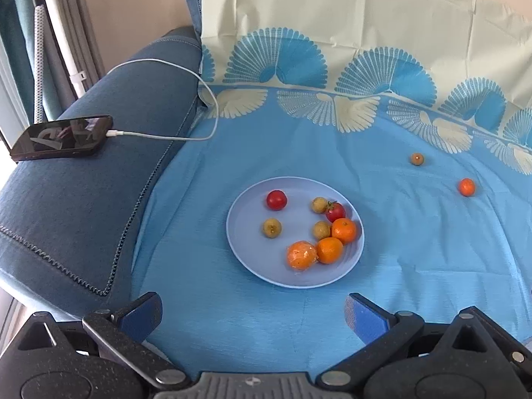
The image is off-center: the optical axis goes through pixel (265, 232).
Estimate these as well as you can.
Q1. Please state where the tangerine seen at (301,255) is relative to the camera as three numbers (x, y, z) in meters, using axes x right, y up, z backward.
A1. (0.058, -0.034, -0.351)

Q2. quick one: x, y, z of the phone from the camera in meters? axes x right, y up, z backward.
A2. (-0.236, 0.118, -0.300)

